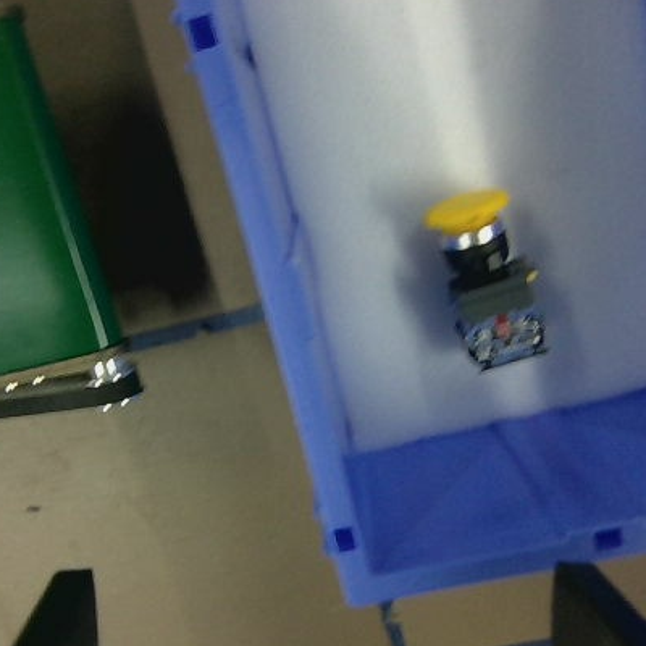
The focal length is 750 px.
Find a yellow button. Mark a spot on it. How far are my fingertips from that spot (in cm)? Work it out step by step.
Where the fingertips would meet: at (320, 583), depth ≈ 16.0 cm
Yellow button: at (467, 212), depth ≈ 32.8 cm
Forward = object depth - fingertip depth = 32.8 - 16.0 = 16.8 cm
Right of the fingertips ≈ 7.7 cm
Down from the fingertips ≈ -10.2 cm
Straight-line distance = sqrt(forward^2 + right^2 + down^2) = sqrt(16.8^2 + 7.7^2 + (-10.2)^2) = 21.1 cm
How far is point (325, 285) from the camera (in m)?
0.369
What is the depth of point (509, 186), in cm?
35.4
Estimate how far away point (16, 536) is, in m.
0.452
